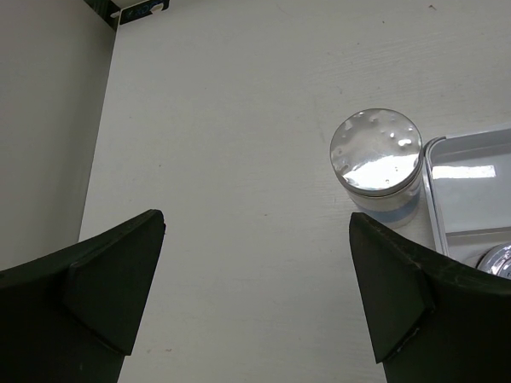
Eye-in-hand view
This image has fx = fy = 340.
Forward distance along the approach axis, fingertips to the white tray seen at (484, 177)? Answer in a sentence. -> Along the gripper's pointing direction, the white tray seen at (484, 177) lies ahead of the fingertips by 11.8 cm.
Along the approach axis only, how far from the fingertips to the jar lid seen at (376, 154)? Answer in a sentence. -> Measured along the approach axis, the fingertips are short of the jar lid seen at (376, 154) by 6.5 cm.
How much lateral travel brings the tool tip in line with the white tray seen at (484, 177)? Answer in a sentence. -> Seen from the wrist camera, the white tray seen at (484, 177) is offset from the fingertips by 20.7 cm right.
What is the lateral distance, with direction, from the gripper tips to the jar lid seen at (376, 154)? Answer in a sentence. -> The lateral shift required before the jaws line up with the jar lid seen at (376, 154) is 7.4 cm right.
